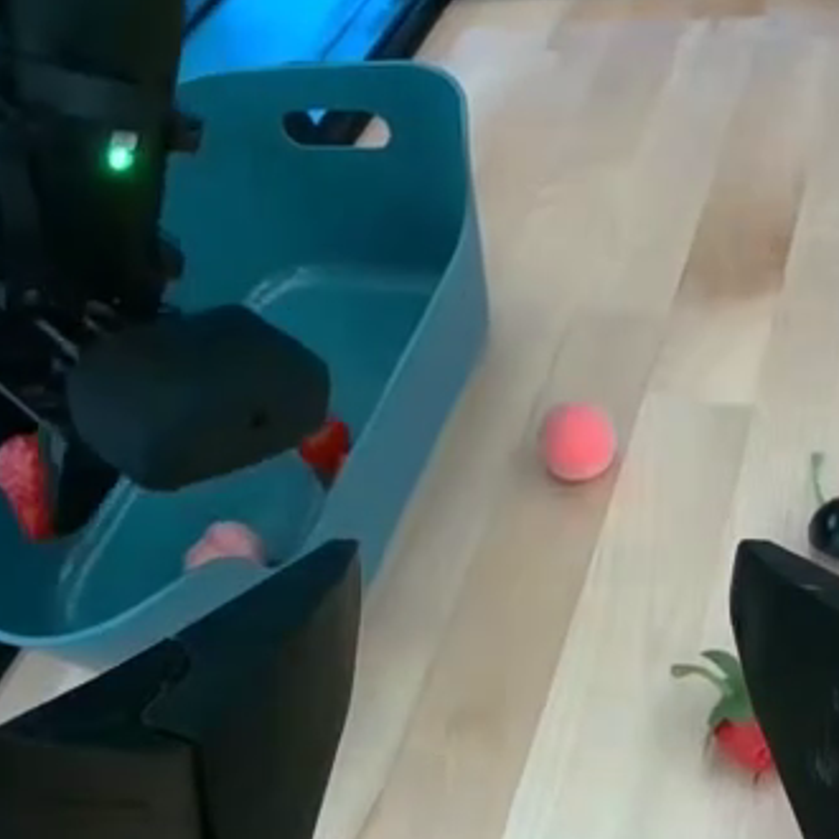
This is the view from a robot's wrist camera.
(1) Which side of the frame must the pink ball @ (x=575, y=436) be shifted toward so it is in line with the gripper?
Solution: Left
(2) Does the gripper overshoot the pink ball @ (x=575, y=436) with its fingertips when it advances 40 cm in its pointing direction? Write 1 for yes and 0 for no.
Solution: 1
